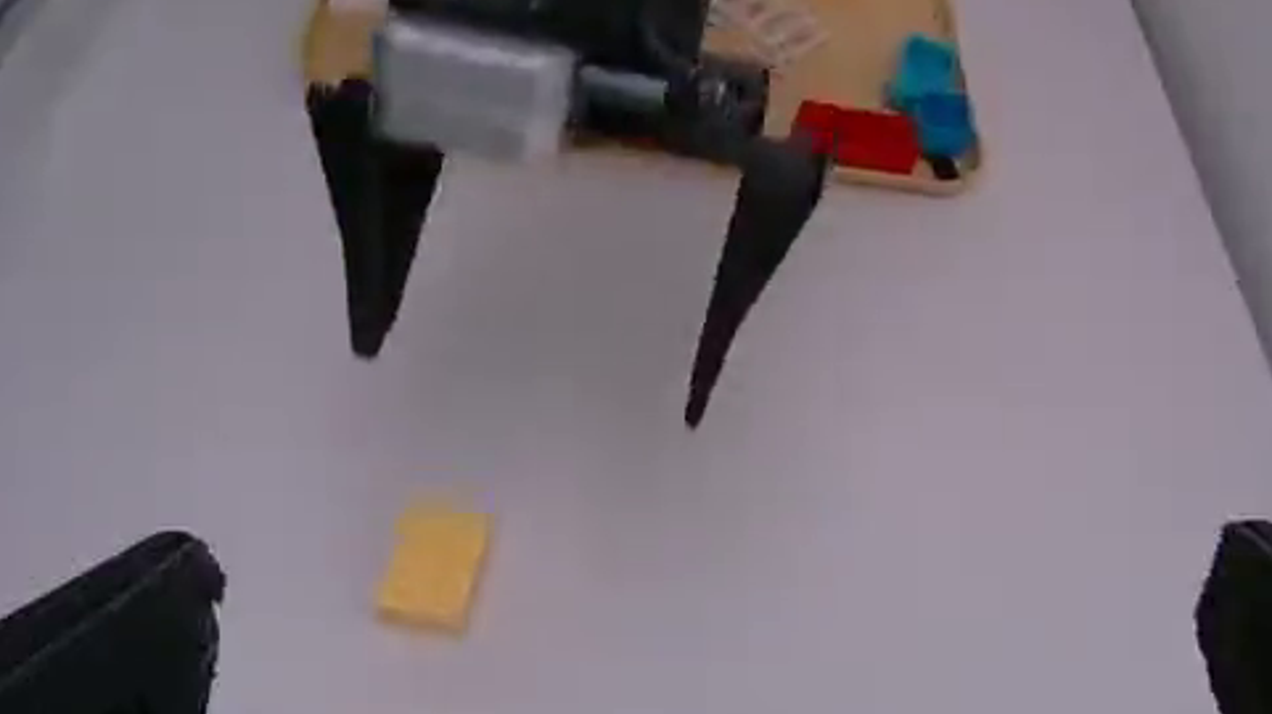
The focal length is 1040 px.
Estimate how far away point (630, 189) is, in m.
0.535
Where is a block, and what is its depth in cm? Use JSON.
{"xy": [432, 572], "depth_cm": 38.2}
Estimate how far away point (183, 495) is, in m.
0.390
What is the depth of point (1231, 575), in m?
0.091
